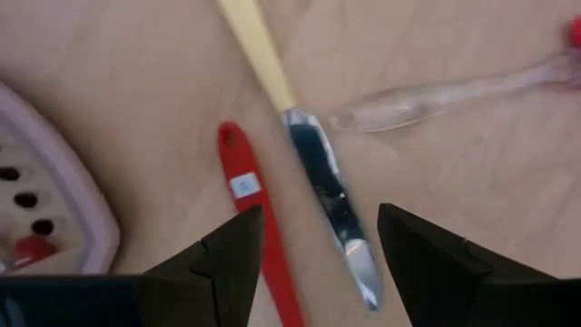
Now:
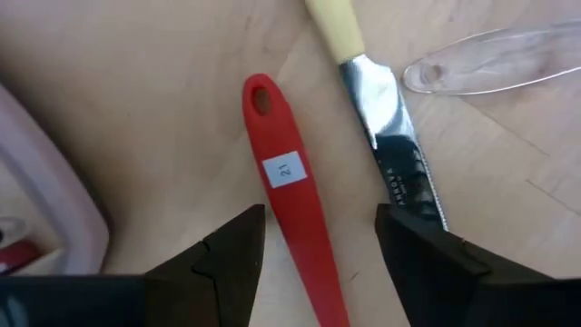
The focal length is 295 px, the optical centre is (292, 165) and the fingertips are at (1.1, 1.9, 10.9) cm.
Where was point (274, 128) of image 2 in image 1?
[238, 156]
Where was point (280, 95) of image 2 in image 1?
[242, 134]
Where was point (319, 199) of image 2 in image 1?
[270, 206]
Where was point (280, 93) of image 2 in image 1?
[243, 133]
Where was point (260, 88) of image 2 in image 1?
[228, 130]
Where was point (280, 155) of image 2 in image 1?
[242, 175]
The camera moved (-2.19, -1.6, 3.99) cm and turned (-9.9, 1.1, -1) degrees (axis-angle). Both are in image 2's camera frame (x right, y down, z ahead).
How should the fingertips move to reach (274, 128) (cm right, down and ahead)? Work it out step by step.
Same point in image 1: (238, 156)
Lens distortion: small
With the camera's turn undone = (238, 156) rotated by (9.9, -1.1, 1) degrees = (232, 103)
Parallax in x = 232 - 274 = -42 px
Pixels from centre = 232 - 292 = -60 px
Depth = (focal length * move right - pixels from centre * move ahead) / parallax = (295 * (-2.19) - (-60) * 3.99) / (-42) = (-646.05 - (-239.4)) / (-42) = -406.65 / (-42) = 9.7 cm
Right of the camera = (x - centre x) * depth / focal length = (274 - 292) * 9.7 / 295 = -0.6 cm
Down from the camera = (y - centre y) * depth / focal length = (128 - 165) * 9.7 / 295 = -1.2 cm
From the fingertips = (right, down, depth) - fingertips = (-0.6, -1.2, 9.7) - (1.1, 1.9, 10.9) = (-1.7, -3.1, -1.2) cm
Between the fingers? no
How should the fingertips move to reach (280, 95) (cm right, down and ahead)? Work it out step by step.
Same point in image 1: (242, 134)
Lens distortion: small
With the camera's turn undone = (242, 134) rotated by (9.9, -1.1, 1) degrees = (235, 80)
Parallax in x = 235 - 280 = -45 px
Pixels from centre = 235 - 292 = -57 px
Depth = (focal length * move right - pixels from centre * move ahead) / parallax = (295 * (-2.19) - (-57) * 3.99) / (-45) = (-646.05 - (-227.43)) / (-45) = -418.62 / (-45) = 9.3 cm
Right of the camera = (x - centre x) * depth / focal length = (280 - 292) * 9.3 / 295 = -0.4 cm
Down from the camera = (y - centre y) * depth / focal length = (95 - 165) * 9.3 / 295 = -2.2 cm
From the fingertips = (right, down, depth) - fingertips = (-0.4, -2.2, 9.3) - (1.1, 1.9, 10.9) = (-1.5, -4.1, -1.6) cm
Between the fingers? no
